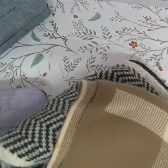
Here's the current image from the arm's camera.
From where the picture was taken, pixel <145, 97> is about 22.8 cm away.
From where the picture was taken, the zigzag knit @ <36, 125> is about 23.5 cm away.
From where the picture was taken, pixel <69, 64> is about 36.2 cm away.
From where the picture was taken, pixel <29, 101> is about 31.5 cm away.
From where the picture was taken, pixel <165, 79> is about 32.3 cm away.
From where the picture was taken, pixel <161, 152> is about 21.6 cm away.
